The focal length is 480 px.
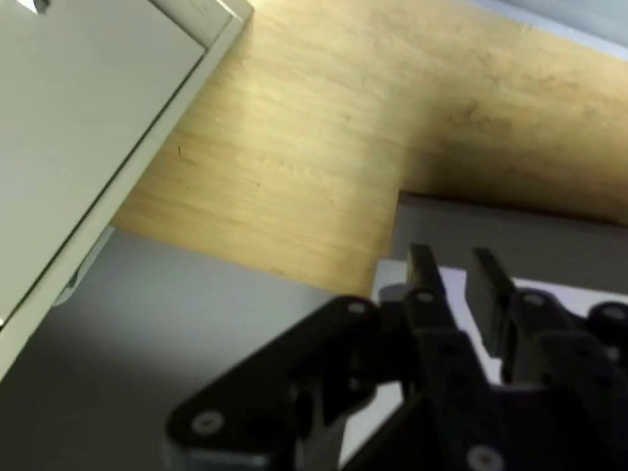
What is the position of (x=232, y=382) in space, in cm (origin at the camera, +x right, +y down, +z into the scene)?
(-1.6, 2.9, 9.5)

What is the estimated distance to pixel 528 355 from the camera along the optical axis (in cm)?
10.7

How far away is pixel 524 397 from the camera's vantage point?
3.54 inches

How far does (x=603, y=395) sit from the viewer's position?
8.0 cm

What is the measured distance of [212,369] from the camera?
1193 millimetres

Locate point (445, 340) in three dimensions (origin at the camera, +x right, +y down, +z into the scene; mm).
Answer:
(28, 22, 98)

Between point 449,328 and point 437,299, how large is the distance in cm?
1.6

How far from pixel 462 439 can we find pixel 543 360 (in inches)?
1.43

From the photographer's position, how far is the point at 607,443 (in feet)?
0.230

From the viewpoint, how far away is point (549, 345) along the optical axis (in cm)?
9.6

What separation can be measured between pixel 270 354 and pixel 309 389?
11 mm

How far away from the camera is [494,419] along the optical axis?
0.243 feet

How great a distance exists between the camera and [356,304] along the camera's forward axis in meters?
0.120

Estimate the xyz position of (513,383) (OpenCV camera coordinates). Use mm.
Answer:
(52, 39, 122)

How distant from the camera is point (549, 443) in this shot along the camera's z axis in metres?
0.079

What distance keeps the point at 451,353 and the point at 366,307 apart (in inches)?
1.17
